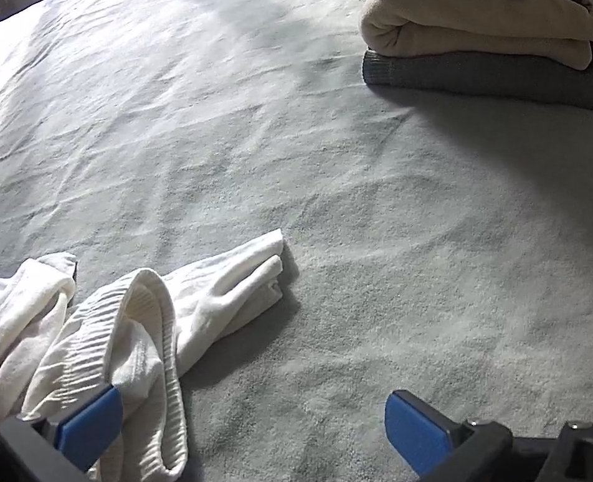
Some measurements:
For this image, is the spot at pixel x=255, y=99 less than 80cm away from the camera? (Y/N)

Y.

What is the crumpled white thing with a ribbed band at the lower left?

It is a piece of knitted clothing.

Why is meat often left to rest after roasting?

To help it keep its juices

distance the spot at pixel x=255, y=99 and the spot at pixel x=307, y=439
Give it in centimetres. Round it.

28cm.

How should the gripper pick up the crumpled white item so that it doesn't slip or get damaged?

Pinch a raised fold of the fabric gently but firmly, then lift slowly.

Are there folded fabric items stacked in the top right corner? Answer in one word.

Yes

